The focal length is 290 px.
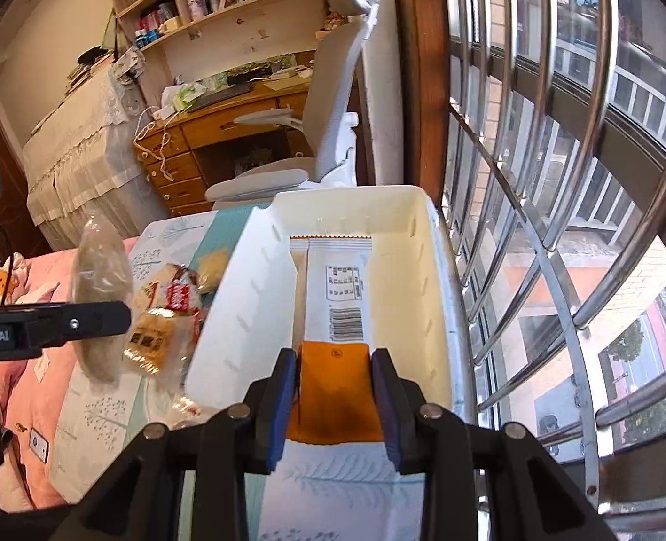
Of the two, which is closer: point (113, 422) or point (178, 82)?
point (113, 422)

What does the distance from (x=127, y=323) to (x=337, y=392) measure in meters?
0.110

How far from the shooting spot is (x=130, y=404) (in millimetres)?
317

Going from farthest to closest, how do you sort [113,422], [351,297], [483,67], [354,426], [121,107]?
1. [121,107]
2. [483,67]
3. [113,422]
4. [351,297]
5. [354,426]

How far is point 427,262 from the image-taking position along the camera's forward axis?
0.337 meters

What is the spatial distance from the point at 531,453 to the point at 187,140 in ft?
4.833

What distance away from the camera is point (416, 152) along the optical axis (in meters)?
0.882

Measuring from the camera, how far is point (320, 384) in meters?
0.108

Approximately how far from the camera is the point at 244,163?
1.615m

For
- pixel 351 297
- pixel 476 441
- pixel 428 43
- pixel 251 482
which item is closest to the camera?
pixel 476 441

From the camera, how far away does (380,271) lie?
0.405 metres

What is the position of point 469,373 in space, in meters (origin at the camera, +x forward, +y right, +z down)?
(0.595, 0.324, 0.241)

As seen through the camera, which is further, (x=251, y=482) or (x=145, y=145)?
(x=145, y=145)

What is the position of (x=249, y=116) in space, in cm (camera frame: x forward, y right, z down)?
(96.4, -31.8, -59.3)

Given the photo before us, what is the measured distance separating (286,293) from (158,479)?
0.359 metres

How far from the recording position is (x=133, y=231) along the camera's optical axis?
1475 mm

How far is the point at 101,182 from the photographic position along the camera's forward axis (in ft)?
3.910

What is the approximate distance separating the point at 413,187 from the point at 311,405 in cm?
34.7

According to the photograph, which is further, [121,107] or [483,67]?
[121,107]

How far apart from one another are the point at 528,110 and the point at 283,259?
1.543 ft

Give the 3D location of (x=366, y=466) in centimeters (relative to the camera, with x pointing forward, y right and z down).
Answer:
(24.5, 3.4, 20.0)

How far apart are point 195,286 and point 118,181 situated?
4.420ft

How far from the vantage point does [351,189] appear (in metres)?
0.402
